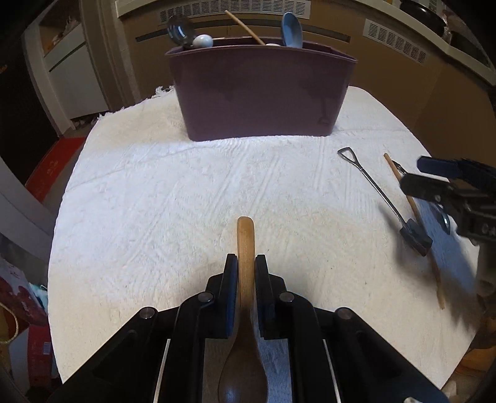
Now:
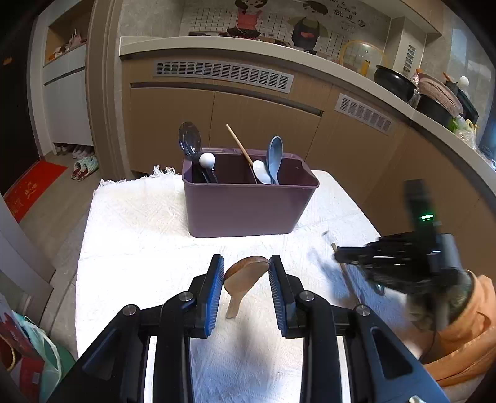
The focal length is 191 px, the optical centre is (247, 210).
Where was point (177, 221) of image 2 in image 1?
[175, 129]
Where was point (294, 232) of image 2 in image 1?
[333, 135]
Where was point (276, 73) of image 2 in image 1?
[291, 0]
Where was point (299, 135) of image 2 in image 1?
hidden
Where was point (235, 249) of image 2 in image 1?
[249, 149]
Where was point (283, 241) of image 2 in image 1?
[319, 143]
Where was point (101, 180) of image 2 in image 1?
[100, 116]
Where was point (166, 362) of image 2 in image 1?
on the gripper
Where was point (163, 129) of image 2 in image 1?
hidden
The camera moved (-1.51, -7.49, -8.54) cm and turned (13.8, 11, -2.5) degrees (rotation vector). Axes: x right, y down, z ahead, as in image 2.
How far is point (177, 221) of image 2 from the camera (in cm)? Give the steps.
In image 1: (175, 129)
Lens distortion: too large to triangulate
Depth: about 29.8 cm
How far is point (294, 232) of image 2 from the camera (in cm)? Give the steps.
In image 1: (333, 135)
Lens distortion: too large to triangulate
Depth: about 33.4 cm
